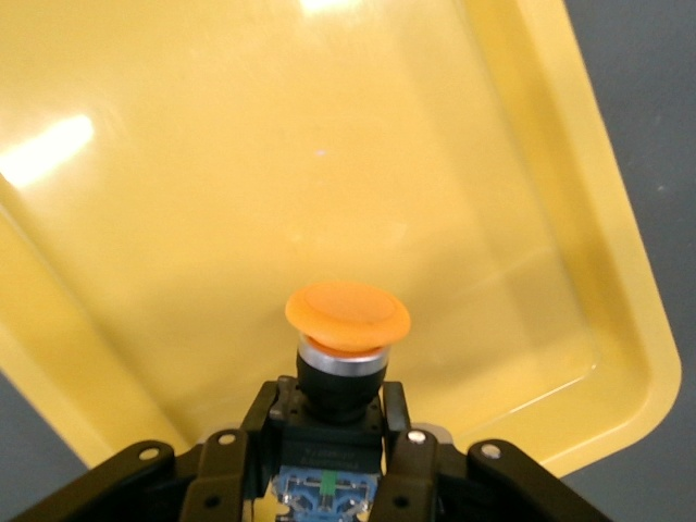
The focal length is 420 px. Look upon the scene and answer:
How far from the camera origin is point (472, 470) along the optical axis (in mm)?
107

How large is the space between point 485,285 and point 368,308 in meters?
0.092

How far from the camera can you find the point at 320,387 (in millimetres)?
132

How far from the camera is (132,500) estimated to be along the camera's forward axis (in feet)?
0.323

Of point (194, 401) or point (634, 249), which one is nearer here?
point (634, 249)

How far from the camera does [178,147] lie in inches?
7.24

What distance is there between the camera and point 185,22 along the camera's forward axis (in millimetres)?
171

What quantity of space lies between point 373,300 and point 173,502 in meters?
0.083

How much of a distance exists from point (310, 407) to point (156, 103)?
0.141 meters

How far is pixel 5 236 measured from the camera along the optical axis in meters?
0.183

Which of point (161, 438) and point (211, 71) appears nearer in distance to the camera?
point (211, 71)

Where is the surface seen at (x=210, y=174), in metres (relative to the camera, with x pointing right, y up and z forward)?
(-0.063, 0.039, 0.188)

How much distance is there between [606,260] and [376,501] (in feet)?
0.521

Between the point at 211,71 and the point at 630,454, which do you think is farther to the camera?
the point at 630,454

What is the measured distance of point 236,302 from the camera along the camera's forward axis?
0.674 feet

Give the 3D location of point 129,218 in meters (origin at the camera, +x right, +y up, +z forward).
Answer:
(-0.101, 0.020, 0.191)

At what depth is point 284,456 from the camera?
0.131m
